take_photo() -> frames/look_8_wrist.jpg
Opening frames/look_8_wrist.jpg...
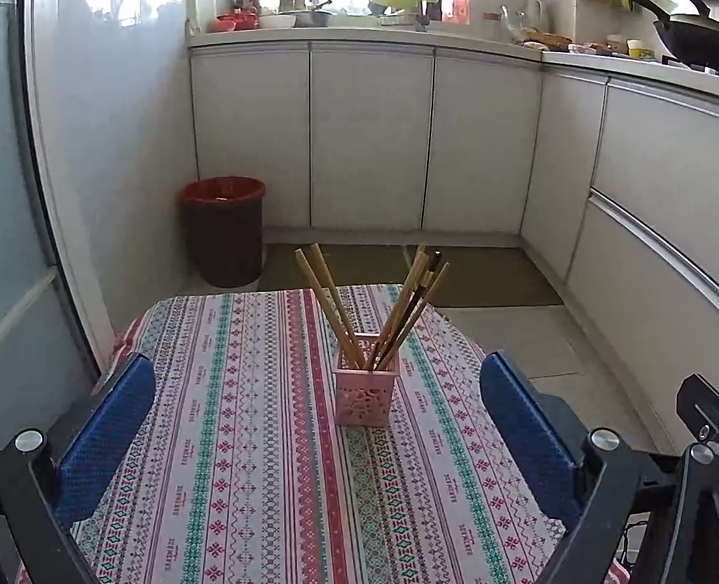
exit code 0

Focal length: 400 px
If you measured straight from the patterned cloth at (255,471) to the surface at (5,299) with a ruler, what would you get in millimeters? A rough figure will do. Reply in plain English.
Around 366 mm, point to point.
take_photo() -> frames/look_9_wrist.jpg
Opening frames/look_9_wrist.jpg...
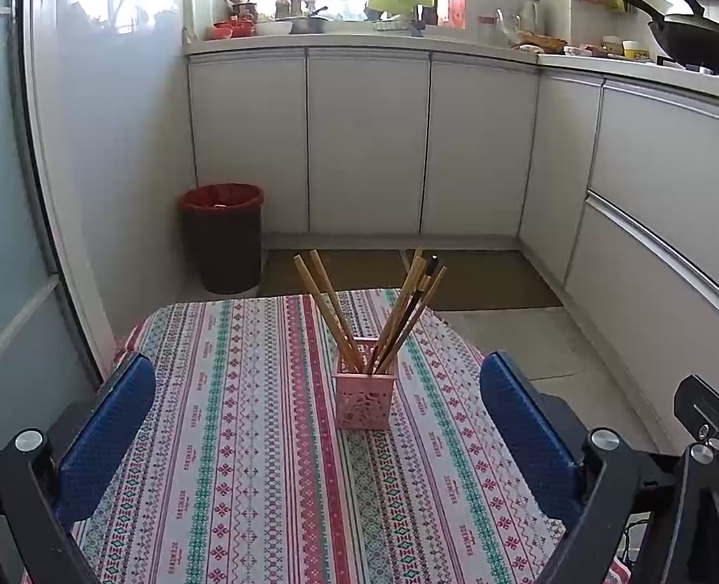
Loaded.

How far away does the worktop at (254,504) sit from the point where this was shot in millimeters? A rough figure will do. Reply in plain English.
I'd estimate 404 mm.
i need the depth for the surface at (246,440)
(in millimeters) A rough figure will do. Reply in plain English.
Somewhere near 482 mm.
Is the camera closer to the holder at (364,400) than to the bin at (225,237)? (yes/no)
yes
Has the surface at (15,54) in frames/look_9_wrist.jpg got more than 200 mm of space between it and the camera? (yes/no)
yes
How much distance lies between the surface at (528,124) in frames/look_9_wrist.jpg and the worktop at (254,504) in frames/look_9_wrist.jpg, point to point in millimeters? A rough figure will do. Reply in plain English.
Best guess: 1385 mm.
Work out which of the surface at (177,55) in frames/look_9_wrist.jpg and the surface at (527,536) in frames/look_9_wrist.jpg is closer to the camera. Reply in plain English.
The surface at (527,536) in frames/look_9_wrist.jpg is closest.
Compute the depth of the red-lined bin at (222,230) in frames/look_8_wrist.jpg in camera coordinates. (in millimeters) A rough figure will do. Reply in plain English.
Maybe 1109 mm.
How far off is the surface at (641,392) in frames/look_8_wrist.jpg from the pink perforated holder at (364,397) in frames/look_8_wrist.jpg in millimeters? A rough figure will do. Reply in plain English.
approx 764 mm
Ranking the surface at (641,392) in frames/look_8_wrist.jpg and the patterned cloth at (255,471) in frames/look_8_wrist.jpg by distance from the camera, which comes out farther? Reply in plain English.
The surface at (641,392) in frames/look_8_wrist.jpg, I'd say.
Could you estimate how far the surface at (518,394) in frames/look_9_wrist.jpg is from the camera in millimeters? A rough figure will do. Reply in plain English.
Looks like 95 mm.
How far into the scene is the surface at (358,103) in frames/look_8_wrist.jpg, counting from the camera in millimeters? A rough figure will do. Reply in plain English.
It's about 1190 mm away.
